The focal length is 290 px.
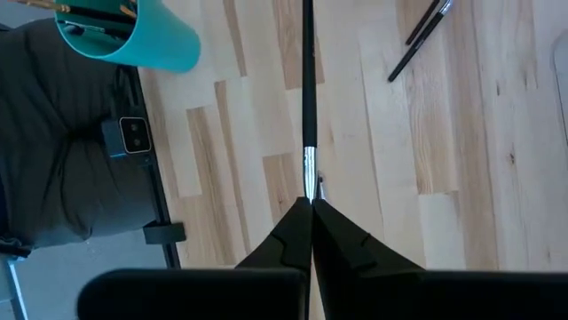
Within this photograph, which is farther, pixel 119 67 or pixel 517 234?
pixel 119 67

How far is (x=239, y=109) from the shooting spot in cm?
35.5

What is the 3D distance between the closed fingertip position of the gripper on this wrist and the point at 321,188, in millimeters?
243

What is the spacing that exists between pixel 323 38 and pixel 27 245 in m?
0.822

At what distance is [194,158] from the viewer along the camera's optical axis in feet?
1.223

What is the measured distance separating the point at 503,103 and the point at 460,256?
17.9 cm

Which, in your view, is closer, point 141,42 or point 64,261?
point 141,42

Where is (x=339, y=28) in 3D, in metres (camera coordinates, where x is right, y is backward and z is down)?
(0.063, -0.325, -0.150)

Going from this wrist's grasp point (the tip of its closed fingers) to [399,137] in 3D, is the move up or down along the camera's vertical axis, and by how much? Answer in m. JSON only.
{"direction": "up", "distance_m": 0.046}

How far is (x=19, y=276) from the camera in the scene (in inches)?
60.18

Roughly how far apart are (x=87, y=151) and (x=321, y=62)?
2.006 ft

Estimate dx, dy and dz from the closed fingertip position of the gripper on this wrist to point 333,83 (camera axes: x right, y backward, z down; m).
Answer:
(0.047, -0.225, -0.109)

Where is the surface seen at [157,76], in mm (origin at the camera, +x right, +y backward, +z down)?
(-161, -366, -108)

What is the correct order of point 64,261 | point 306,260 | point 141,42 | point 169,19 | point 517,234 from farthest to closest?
point 64,261 > point 517,234 > point 169,19 > point 141,42 > point 306,260

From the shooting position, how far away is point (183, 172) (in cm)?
37.8

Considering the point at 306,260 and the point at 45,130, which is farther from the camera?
the point at 45,130

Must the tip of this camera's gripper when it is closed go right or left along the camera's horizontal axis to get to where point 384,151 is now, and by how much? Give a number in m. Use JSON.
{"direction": "right", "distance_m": 0.107}

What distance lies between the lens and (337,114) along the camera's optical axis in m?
0.338

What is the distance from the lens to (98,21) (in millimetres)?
254

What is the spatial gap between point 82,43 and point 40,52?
50.8cm

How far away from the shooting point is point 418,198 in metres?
0.337

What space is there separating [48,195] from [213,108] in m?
0.536

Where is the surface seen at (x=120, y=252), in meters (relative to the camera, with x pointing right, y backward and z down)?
(-0.806, -1.413, 0.446)

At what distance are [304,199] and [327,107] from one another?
9.88 inches

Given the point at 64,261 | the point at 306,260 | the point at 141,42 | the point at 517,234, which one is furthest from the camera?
the point at 64,261

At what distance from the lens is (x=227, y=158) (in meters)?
0.366

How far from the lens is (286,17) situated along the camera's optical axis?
0.332 metres
